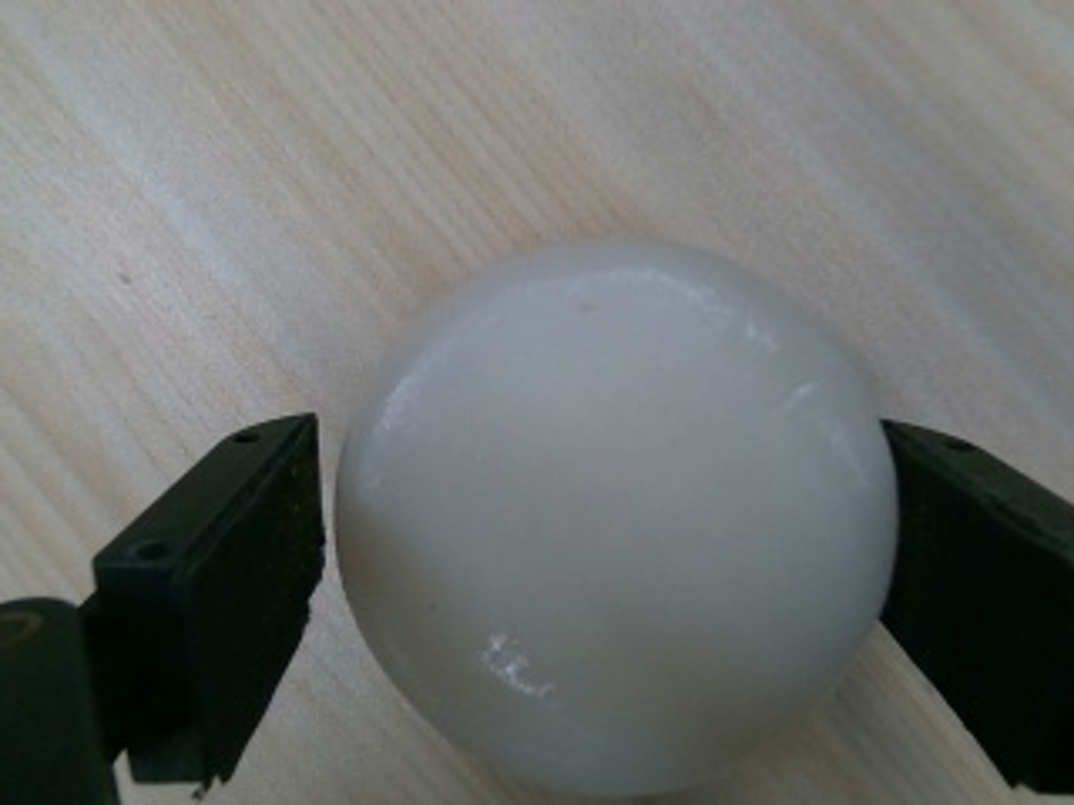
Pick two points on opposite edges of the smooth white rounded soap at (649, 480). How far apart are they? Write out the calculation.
Actual size ≈ 5.6 cm
Edges: (421, 709), (810, 320)
Size in the image = √((810 − 421)² + (709 − 320)²) = 550 px
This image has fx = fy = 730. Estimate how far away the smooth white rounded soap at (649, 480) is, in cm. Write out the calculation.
Distance = focal length × actual size / size in the image = 730 × 5.6 / 550 = 7.4 cm
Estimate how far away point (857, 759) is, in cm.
11.5
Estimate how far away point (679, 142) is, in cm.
11.0
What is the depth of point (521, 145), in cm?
11.2
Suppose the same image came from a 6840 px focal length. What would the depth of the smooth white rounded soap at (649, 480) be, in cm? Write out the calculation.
Distance = focal length × actual size / size in the image = 6840 × 5.6 / 550 = 69.6 cm
